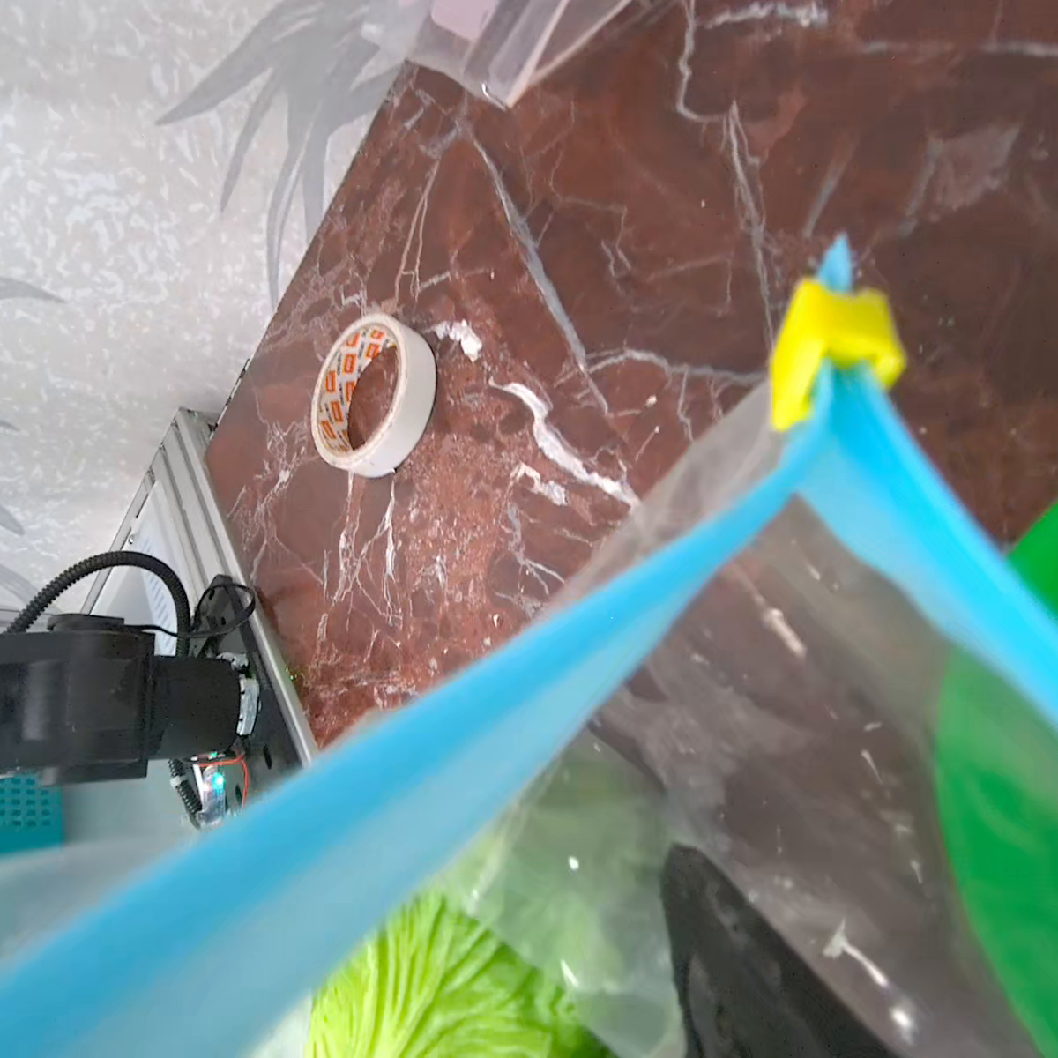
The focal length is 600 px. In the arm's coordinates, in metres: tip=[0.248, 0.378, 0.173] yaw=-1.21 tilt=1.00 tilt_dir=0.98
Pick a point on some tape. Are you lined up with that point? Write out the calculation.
Tape: pixel (374, 339)
Where the gripper would land, going straight down: (755, 796)
Error right in the image ≈ -0.194 m
Error up in the image ≈ 0.246 m
Image right, in the arm's axes = (cos(yaw), sin(yaw)) = (cos(-1.21), sin(-1.21)) = (0.353, -0.936)
Image up, in the arm's axes = (-sin(yaw), cos(yaw)) = (0.936, 0.353)
Move = error right × image right + error up × image up = -0.194 × (0.353, -0.936) + 0.246 × (0.936, 0.353) = (0.162, 0.268) m
Target = tip + move = (0.248, 0.378) + (0.162, 0.268) = (0.410, 0.646) m
Length of the move = √(0.162² + 0.268²) = 0.313 m
Lined up (within 0.02 m)? 0.313 ≥ 0.02, so no
